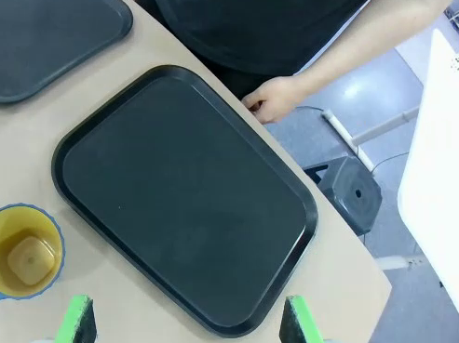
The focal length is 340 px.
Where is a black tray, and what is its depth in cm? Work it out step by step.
Pixel: (165, 170)
Endpoints: (101, 109), (283, 286)
Apparent size = sqrt((283 - 101)**2 + (286 - 109)**2) = 254 px
Actual size ~ 34.5 cm
Distance from the camera = focal length * actual size / apparent size = 340 * 34.5 / 254 = 46.2 cm
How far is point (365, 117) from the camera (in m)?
1.995
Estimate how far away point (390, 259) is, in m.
0.932
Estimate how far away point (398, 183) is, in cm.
202.0
